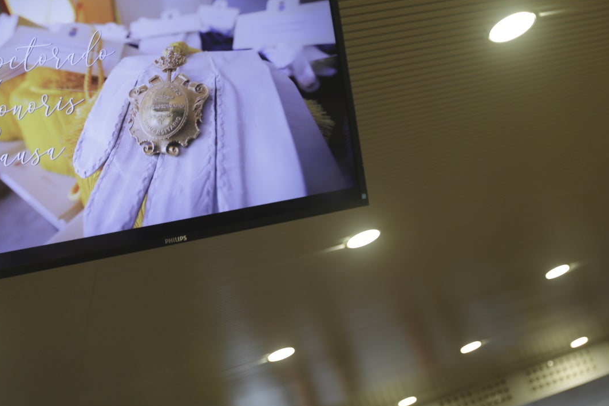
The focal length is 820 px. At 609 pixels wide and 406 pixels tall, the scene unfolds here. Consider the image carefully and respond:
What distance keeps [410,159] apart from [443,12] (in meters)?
1.18

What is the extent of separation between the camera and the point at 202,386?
696cm

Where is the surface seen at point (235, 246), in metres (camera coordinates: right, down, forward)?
(-0.38, 0.24, 4.58)

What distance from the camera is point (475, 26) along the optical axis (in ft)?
10.9

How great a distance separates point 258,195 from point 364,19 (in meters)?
1.22

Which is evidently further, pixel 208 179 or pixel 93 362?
pixel 93 362

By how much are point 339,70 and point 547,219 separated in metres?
4.16

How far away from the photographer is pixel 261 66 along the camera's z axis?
213 centimetres

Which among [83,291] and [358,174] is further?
[83,291]

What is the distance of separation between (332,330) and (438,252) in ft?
4.57

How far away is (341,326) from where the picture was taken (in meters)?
6.76

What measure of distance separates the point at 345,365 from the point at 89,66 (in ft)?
21.2

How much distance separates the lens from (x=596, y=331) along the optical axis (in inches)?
468

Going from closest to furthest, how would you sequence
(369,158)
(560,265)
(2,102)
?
(2,102)
(369,158)
(560,265)

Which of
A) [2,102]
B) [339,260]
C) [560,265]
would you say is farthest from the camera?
[560,265]

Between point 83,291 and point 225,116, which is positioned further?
point 83,291

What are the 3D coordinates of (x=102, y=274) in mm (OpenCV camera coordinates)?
(-1033, 369, 4331)

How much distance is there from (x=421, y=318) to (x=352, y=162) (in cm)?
539

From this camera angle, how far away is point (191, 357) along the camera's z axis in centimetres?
614

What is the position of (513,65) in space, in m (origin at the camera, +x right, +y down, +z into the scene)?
(0.95, -0.62, 3.71)

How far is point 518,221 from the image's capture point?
19.0 ft

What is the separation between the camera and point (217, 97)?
6.89 ft

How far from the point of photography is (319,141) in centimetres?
220
